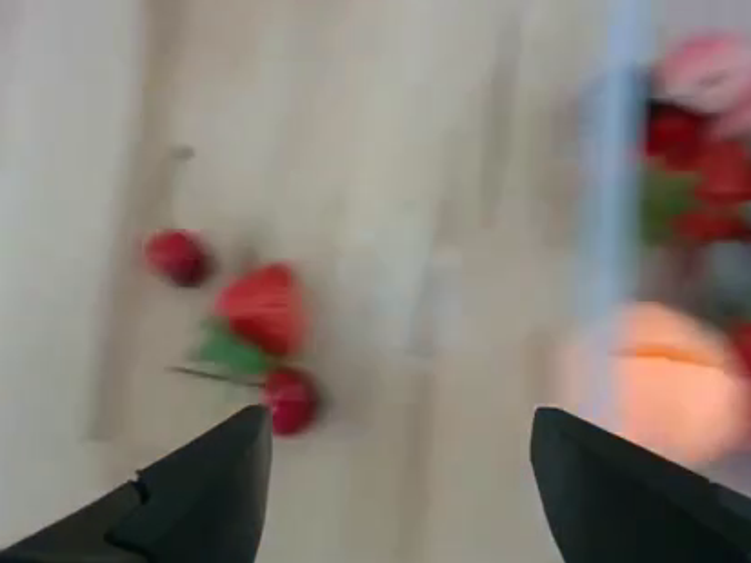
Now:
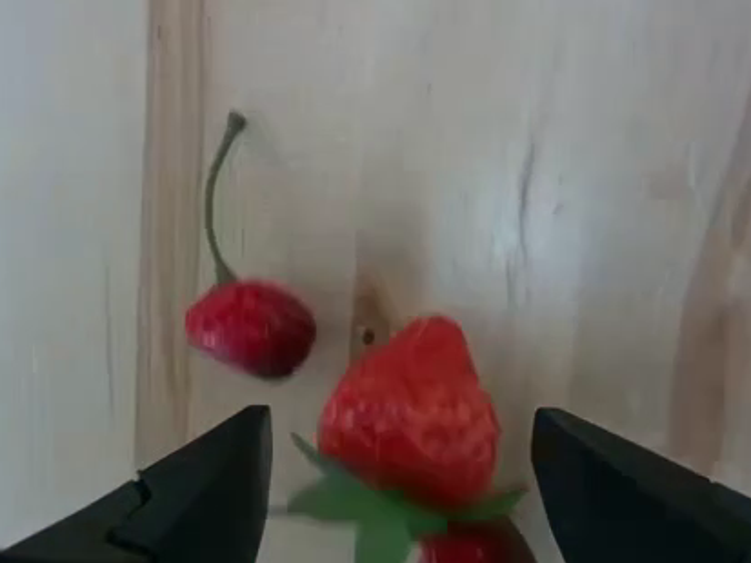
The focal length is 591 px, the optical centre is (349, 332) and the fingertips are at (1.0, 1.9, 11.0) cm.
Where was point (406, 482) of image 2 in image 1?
[257, 340]
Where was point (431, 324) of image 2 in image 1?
[278, 265]
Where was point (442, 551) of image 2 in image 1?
[274, 381]
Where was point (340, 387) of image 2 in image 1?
[225, 292]
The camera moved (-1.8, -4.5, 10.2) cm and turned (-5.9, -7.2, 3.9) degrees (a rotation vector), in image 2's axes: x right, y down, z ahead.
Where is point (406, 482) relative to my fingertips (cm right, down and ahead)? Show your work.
Same point in image 1: (257, 340)
Lens distortion: small
With the camera's turn undone = (257, 340) rotated by (5.9, 7.2, -3.9) degrees = (330, 283)
Parallax in y = 283 - 482 = -199 px
Pixels from centre = 283 - 332 = -49 px
Depth = (focal length * move down - pixels from centre * move ahead) / parallax = (591 * (-4.5) - (-49) * 10.2) / (-199) = (-2659.5 - (-499.8)) / (-199) = -2159.7 / (-199) = 10.9 cm
Right of the camera = (x - centre x) * depth / focal length = (406 - 349) * 10.9 / 591 = 1.1 cm
Down from the camera = (y - centre y) * depth / focal length = (482 - 332) * 10.9 / 591 = 2.8 cm
Offset = (right, down, depth) - fingertips = (1.1, 2.8, 10.9) - (1.0, 1.9, 11.0) = (0.1, 0.9, -0.1) cm
Between the fingers? yes
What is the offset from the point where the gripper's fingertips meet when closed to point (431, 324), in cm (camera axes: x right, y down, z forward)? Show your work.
Same point in image 1: (278, 265)
Lens distortion: small
With the camera's turn undone = (278, 265) rotated by (5.9, 7.2, -3.9) degrees = (346, 206)
Parallax in y = 206 - 324 = -118 px
Pixels from centre = 206 - 332 = -126 px
Depth = (focal length * move down - pixels from centre * move ahead) / parallax = (591 * (-4.5) - (-126) * 10.2) / (-118) = (-2659.5 - (-1285.2)) / (-118) = -1374.3 / (-118) = 11.6 cm
Right of the camera = (x - centre x) * depth / focal length = (431 - 349) * 11.6 / 591 = 1.6 cm
Down from the camera = (y - centre y) * depth / focal length = (324 - 332) * 11.6 / 591 = -0.2 cm
Offset = (right, down, depth) - fingertips = (1.6, -0.2, 11.6) - (1.0, 1.9, 11.0) = (0.6, -2.1, 0.6) cm
Between the fingers? maybe
